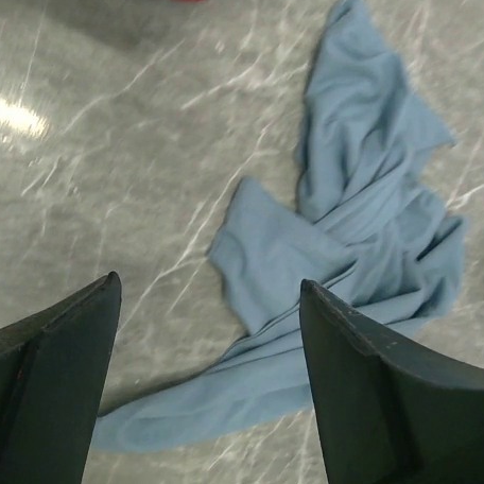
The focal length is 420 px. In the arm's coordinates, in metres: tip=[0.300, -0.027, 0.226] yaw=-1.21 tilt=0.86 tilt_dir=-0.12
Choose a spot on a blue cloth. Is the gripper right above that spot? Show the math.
Blue cloth: pixel (372, 235)
Where the gripper would land: (92, 223)
Error right in the picture ≈ 0.269 m
Error up in the picture ≈ -0.018 m
Picture right, in the arm's axes = (cos(yaw), sin(yaw)) = (cos(-1.21), sin(-1.21)) = (0.353, -0.936)
Picture up, in the arm's axes = (-sin(yaw), cos(yaw)) = (0.936, 0.353)
Move = error right * picture right + error up * picture up = 0.269 * (0.353, -0.936) + (-0.018) * (0.936, 0.353) = (0.078, -0.258) m
New position = tip + move = (0.300, -0.027) + (0.078, -0.258) = (0.378, -0.285) m
Distance to move = sqrt(0.078^2 + (-0.258)^2) = 0.270 m
Lined up (within 0.02 m)? 0.270 >= 0.02, so no
